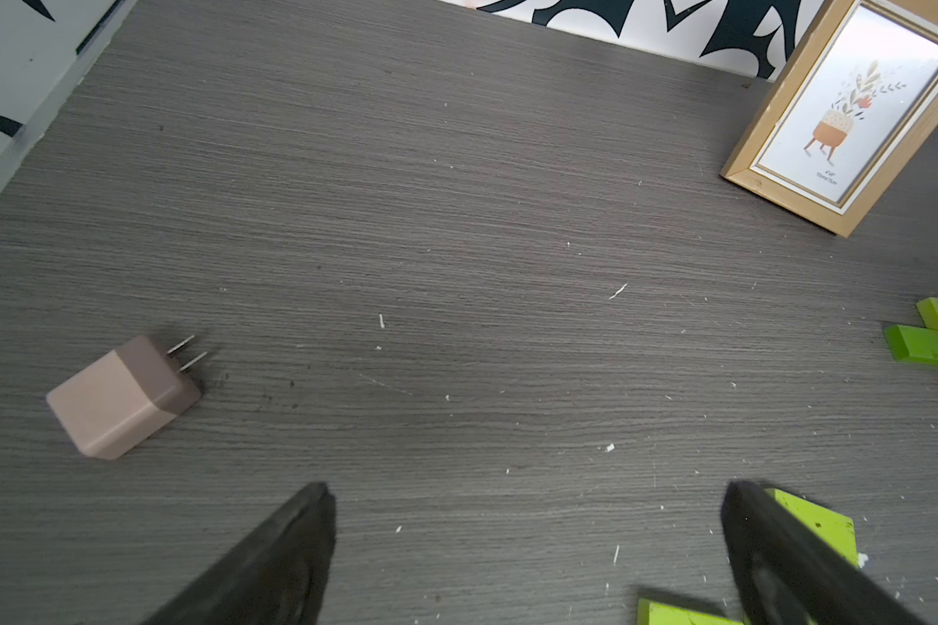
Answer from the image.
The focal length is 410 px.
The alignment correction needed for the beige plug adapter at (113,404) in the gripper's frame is 20cm left and 6cm down.
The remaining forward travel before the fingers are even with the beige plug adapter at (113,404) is 9cm.
